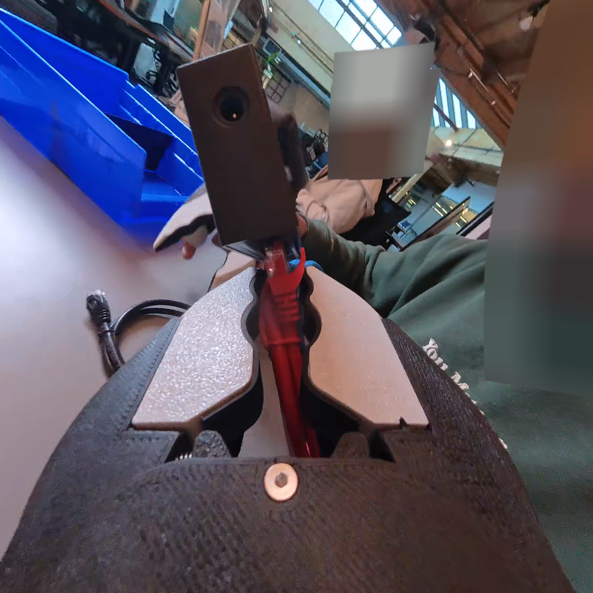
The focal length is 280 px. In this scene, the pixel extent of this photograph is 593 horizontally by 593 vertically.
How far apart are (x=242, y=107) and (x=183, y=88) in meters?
0.02

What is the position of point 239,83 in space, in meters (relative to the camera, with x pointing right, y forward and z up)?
(-0.017, 0.080, 0.062)

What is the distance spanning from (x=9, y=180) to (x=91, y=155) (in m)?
0.08

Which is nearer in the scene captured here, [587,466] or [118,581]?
[118,581]

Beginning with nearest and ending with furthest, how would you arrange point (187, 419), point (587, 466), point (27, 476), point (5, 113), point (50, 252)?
point (187, 419)
point (27, 476)
point (587, 466)
point (50, 252)
point (5, 113)

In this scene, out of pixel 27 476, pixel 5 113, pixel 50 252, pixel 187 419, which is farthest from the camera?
pixel 5 113

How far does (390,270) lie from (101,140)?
449mm

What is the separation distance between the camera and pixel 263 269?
0.12 metres

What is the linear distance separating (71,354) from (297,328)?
0.19 meters

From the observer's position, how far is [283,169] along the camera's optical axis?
86 mm

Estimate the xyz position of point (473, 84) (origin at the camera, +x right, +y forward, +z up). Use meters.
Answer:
(2.660, 4.304, 3.213)

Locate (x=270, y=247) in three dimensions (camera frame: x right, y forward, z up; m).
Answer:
(-0.010, 0.106, 0.019)

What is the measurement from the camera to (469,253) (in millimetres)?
392

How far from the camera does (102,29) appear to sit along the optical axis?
262.1cm

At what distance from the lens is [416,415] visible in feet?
0.22

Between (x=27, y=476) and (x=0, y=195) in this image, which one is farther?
(x=0, y=195)

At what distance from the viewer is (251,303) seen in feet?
0.33

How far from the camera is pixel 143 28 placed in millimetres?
2461

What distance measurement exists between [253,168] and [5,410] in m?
0.20

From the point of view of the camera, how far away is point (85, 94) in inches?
17.39

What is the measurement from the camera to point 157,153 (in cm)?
47.7

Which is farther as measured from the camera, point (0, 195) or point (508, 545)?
point (0, 195)

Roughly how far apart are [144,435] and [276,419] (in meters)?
0.24
